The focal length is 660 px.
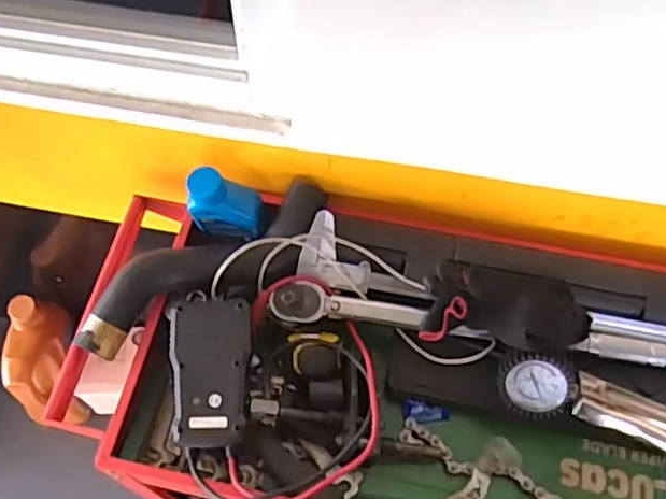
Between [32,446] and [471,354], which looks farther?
[32,446]

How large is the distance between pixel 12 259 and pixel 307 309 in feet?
3.392

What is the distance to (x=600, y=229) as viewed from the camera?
2.425ft

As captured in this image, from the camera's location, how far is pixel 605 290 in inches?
28.49

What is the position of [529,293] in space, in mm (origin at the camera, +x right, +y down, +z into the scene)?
(197, 44, 677)

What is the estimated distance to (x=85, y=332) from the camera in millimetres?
668

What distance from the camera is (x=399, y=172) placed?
2.404 ft

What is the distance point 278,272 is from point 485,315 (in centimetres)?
22.3

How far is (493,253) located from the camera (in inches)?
28.87

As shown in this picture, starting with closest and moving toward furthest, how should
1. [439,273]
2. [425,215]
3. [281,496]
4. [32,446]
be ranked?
[281,496], [439,273], [425,215], [32,446]

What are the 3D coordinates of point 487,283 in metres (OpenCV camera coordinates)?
(0.157, 0.034, 0.683)

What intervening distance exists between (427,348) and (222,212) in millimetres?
267

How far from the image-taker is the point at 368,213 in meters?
0.767

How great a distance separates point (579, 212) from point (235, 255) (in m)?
0.373

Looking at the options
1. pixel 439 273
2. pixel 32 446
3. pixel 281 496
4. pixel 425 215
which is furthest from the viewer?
pixel 32 446

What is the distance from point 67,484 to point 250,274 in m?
1.041

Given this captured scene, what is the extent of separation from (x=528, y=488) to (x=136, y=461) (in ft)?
1.330

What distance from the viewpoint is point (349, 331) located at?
0.717 meters

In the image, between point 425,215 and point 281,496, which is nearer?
point 281,496

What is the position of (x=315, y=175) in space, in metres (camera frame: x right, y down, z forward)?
(-0.019, -0.081, 0.727)

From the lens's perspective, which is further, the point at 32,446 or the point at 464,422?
the point at 32,446

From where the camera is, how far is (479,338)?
0.707 meters

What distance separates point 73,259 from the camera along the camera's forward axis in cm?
125.3
